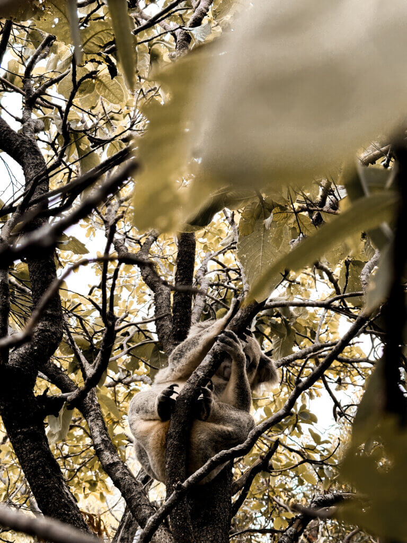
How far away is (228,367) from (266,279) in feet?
12.8

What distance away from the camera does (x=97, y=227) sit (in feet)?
18.1

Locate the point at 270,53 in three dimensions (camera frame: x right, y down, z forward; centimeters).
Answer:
(3, -10, 21)

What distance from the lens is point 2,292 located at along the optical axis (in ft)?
7.08

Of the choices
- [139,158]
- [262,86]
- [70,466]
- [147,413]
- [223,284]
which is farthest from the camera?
[70,466]

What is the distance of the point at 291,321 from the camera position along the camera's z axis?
3930mm

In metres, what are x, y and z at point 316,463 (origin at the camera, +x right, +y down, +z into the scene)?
(0.74, 1.25, 2.95)

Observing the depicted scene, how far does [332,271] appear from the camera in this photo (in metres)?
4.46

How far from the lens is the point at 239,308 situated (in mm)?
2744

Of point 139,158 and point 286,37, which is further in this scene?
point 139,158

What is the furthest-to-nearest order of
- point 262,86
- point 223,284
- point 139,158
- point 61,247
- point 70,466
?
point 70,466
point 223,284
point 61,247
point 139,158
point 262,86

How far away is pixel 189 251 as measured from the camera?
4113 millimetres

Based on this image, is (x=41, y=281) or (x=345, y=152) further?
(x=41, y=281)

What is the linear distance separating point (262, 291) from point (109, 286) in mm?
6314

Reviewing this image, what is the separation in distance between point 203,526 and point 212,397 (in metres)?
0.77

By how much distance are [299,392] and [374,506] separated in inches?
69.2

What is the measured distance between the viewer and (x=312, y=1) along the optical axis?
0.74 feet

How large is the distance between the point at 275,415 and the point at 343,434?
7.21ft

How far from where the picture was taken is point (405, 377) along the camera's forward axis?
2367mm

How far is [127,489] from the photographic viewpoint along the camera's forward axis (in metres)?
2.64

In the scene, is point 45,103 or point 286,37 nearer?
point 286,37

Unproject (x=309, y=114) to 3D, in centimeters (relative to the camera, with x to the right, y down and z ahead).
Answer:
(5, -7, 21)

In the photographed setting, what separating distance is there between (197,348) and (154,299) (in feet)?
3.36
